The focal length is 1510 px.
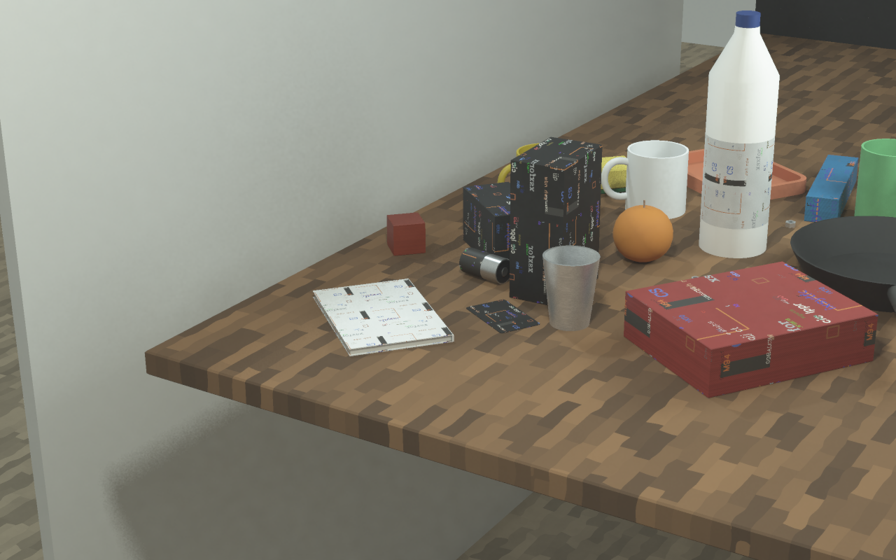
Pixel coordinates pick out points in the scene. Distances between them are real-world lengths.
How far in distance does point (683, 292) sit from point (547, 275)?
0.155 meters

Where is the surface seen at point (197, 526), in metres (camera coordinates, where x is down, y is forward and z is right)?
(0.351, 2.148, -0.357)

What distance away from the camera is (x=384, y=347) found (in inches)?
66.79

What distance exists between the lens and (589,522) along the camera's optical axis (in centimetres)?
297.0

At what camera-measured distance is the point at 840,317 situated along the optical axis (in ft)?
5.356

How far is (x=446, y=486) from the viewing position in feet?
9.057

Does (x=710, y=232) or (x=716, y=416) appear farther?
(x=710, y=232)

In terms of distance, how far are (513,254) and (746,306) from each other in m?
0.299

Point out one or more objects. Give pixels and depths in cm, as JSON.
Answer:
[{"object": "mug", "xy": [653, 176], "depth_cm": 207.0}, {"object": "card", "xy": [502, 316], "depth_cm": 178.4}]

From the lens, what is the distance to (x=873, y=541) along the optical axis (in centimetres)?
132.1

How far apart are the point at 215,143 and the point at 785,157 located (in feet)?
2.962

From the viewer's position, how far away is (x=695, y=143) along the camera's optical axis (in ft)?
7.948

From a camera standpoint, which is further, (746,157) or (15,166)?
(746,157)

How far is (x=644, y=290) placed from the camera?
170.8 cm

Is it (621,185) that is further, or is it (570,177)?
(621,185)

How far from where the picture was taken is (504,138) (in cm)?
268.6

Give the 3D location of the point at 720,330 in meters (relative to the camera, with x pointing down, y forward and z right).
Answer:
(0.053, 1.604, 0.290)

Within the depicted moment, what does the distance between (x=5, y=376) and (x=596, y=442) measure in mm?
2431
